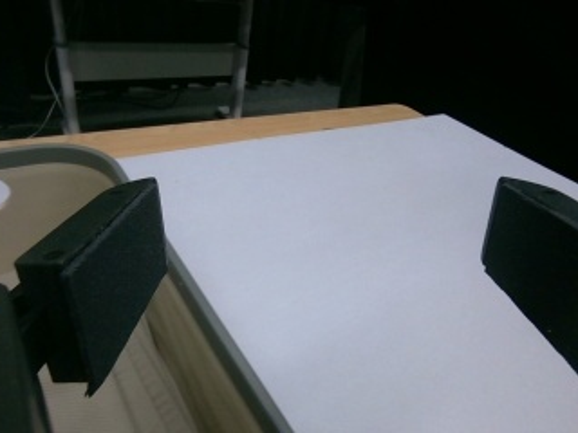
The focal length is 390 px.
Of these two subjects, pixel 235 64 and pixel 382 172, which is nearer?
pixel 382 172

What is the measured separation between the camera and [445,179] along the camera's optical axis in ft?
1.668

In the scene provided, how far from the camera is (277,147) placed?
19.51 inches

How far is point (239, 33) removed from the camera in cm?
200.0

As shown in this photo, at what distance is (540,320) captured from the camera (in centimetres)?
8.2

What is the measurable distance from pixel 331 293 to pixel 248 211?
0.117m

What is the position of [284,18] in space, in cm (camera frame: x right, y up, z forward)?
(-3.2, 145.7, 286.5)

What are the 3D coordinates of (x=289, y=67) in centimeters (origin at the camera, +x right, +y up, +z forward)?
(0.9, 120.4, 315.0)

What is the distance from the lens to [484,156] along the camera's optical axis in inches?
23.87

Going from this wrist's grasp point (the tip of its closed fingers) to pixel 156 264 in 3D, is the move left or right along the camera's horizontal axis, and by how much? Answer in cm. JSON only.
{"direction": "left", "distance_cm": 4.4}

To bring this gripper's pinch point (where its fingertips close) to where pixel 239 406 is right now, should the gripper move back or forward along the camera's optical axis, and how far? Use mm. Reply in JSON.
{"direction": "forward", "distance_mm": 32}

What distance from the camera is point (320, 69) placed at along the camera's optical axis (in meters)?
3.346

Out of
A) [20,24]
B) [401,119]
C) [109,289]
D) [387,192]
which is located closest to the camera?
[109,289]

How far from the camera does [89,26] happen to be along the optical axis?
2031mm

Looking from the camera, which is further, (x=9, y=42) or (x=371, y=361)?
(x=9, y=42)

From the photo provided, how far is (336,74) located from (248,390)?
140.99 inches

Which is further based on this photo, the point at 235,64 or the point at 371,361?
the point at 235,64

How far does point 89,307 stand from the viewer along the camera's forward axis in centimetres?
6.8

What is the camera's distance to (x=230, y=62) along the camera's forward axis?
7.023 ft

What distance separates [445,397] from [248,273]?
160 mm

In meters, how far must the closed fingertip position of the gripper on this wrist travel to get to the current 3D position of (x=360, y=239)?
0.263

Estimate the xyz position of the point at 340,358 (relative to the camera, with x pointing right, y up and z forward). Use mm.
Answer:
(34, -93, 256)

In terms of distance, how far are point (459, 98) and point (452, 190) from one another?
0.749m

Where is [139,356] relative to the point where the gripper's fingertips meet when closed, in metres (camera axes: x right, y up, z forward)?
(-0.100, -0.075, 0.117)

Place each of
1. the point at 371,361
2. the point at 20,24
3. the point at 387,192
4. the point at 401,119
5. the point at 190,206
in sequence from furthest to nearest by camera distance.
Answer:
1. the point at 20,24
2. the point at 401,119
3. the point at 387,192
4. the point at 190,206
5. the point at 371,361

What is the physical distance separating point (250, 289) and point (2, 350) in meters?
0.242

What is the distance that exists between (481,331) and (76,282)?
1.007 ft
